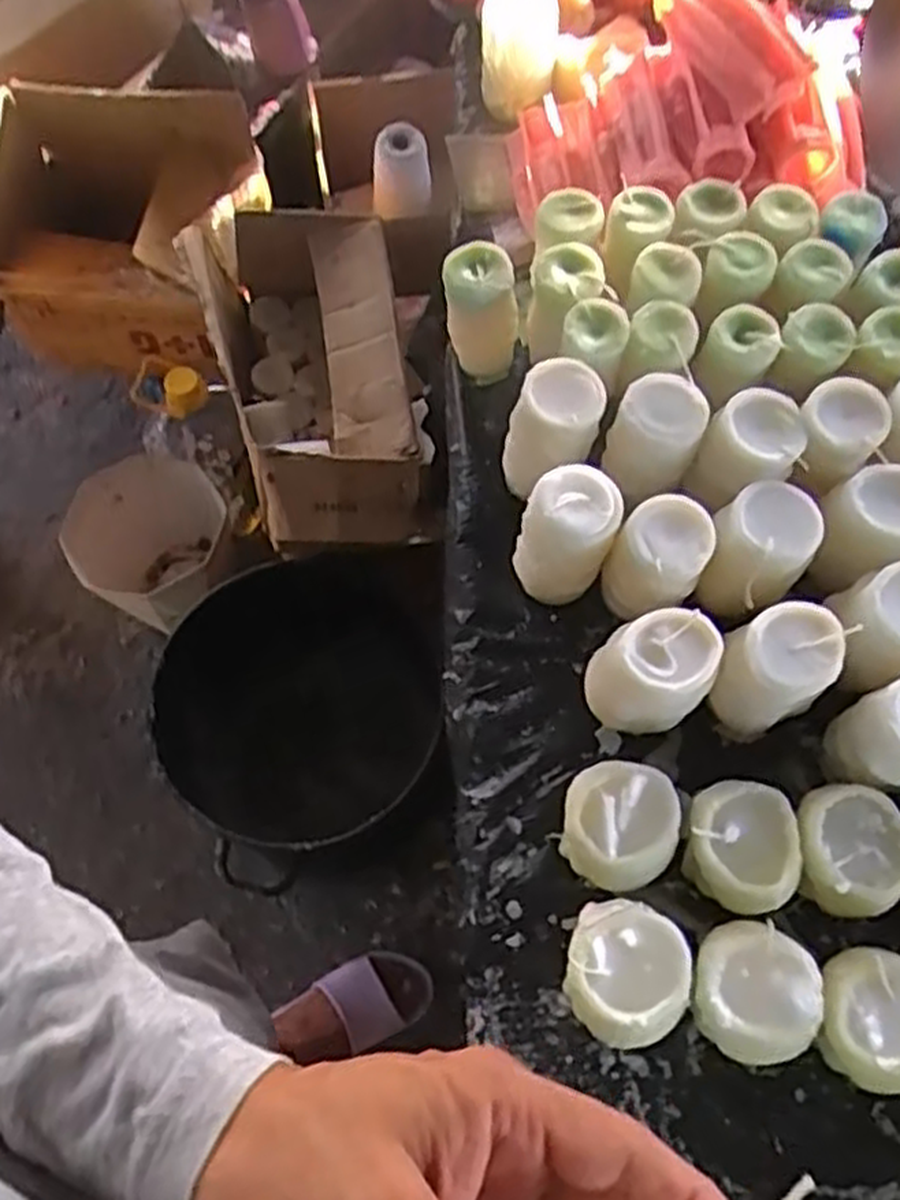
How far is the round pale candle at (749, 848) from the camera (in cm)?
59.4
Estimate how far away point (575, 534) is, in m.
0.61
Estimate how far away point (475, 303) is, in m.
0.71
